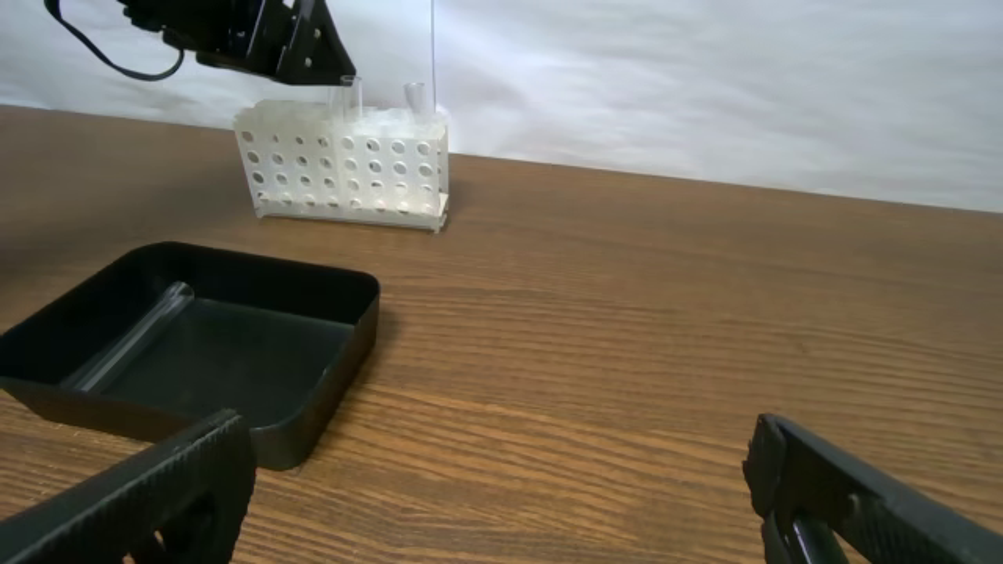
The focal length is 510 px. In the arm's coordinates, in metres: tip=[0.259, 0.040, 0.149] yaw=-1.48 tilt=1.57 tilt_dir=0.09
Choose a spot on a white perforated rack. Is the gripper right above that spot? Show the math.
White perforated rack: at (347, 162)
Going straight down, the gripper lands: below the image
Offset right in the image ~ -0.151 m
Offset up in the image ~ 0.349 m
Image right, in the arm's axes = (cos(yaw), sin(yaw)) = (cos(-1.48), sin(-1.48)) = (0.091, -0.996)
Image up, in the arm's axes = (-sin(yaw), cos(yaw)) = (0.996, 0.091)
Move = offset right * image right + offset up * image up = -0.151 * (0.091, -0.996) + 0.349 * (0.996, 0.091) = (0.334, 0.182) m
New position = tip + move = (0.259, 0.040) + (0.334, 0.182) = (0.593, 0.222) m
Distance to move = sqrt(0.334**2 + 0.182**2) = 0.380 m
Lined up (within 0.02 m)? 0.380 >= 0.02, so no
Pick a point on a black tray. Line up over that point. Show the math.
Black tray: at (199, 329)
Going straight down, the gripper lands: below the image
Offset right in the image ~ -0.214 m
Offset up in the image ~ 0.194 m
Image right, in the arm's axes = (cos(yaw), sin(yaw)) = (cos(-1.48), sin(-1.48)) = (0.091, -0.996)
Image up, in the arm's axes = (-sin(yaw), cos(yaw)) = (0.996, 0.091)
Move = offset right * image right + offset up * image up = -0.214 * (0.091, -0.996) + 0.194 * (0.996, 0.091) = (0.174, 0.231) m
New position = tip + move = (0.259, 0.040) + (0.174, 0.231) = (0.433, 0.271) m
Distance to move = sqrt(0.174**2 + 0.231**2) = 0.289 m
Lined up to begin with (within 0.02 m)? 0.289 >= 0.02, so no
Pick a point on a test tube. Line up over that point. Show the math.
Test tube: at (350, 80)
Going straight down, the gripper lands: below the image
Offset right in the image ~ -0.145 m
Offset up in the image ~ 0.368 m
Image right, in the arm's axes = (cos(yaw), sin(yaw)) = (cos(-1.48), sin(-1.48)) = (0.091, -0.996)
Image up, in the arm's axes = (-sin(yaw), cos(yaw)) = (0.996, 0.091)
Move = offset right * image right + offset up * image up = -0.145 * (0.091, -0.996) + 0.368 * (0.996, 0.091) = (0.353, 0.178) m
New position = tip + move = (0.259, 0.040) + (0.353, 0.178) = (0.612, 0.218) m
Distance to move = sqrt(0.353**2 + 0.178**2) = 0.395 m
Lined up to begin with (within 0.02 m)? 0.395 >= 0.02, so no
